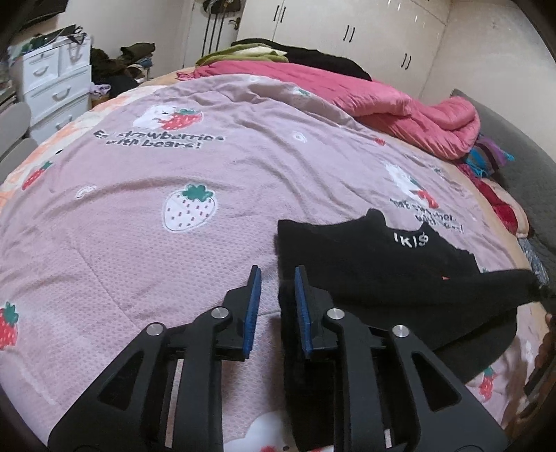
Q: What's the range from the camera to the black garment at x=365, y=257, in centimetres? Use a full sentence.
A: Measured from the camera, the black garment at x=365, y=257 is 22.6 cm away.
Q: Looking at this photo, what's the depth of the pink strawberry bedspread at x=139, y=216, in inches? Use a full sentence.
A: From the lens, the pink strawberry bedspread at x=139, y=216 is about 7.8 in away.
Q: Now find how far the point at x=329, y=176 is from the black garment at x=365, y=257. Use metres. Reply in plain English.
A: Straight-line distance, the black garment at x=365, y=257 to the point at x=329, y=176: 0.172 m.
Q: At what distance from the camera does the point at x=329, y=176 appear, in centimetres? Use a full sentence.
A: Relative to the camera, the point at x=329, y=176 sits at a depth of 35.1 cm.
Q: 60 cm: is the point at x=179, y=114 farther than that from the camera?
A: no
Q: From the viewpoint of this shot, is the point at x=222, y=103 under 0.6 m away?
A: yes
